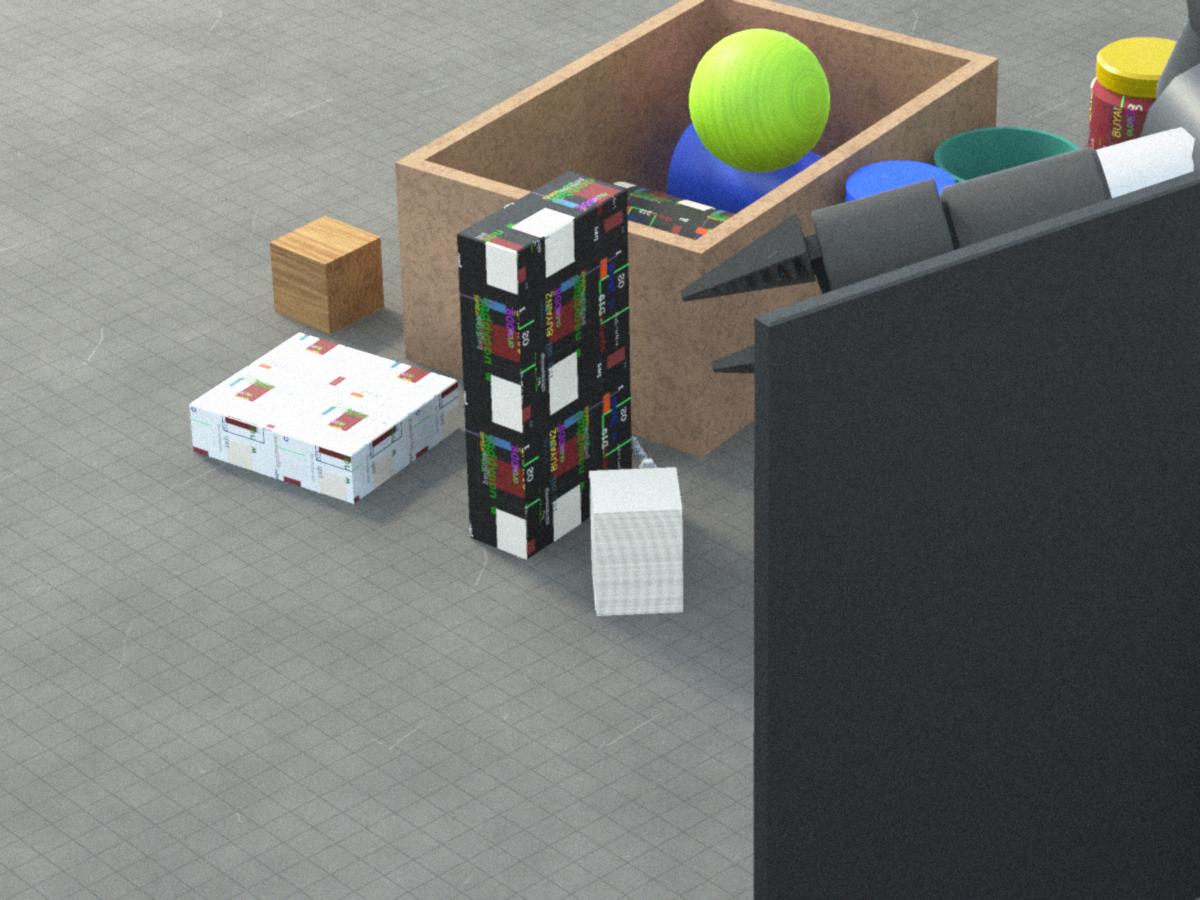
[request] Roughly how far is the bolt at pixel x=641, y=455 from the box at pixel x=325, y=417 in the actual scene? Answer in a sentence.
[reply] My estimate is 0.17 metres.
[request] How far does the spot at x=547, y=389 sit from the cube at pixel x=327, y=274? Tell me briefly.
[reply] Just about 0.27 metres.
[request] Work out how far the bolt at pixel x=641, y=455 is from the camera's viewpoint. Tell me briefly.
[reply] Roughly 1.88 metres from the viewpoint.
[request] the depth at the box at pixel x=325, y=417? Answer in a sentence.
[reply] It's 1.87 metres away.
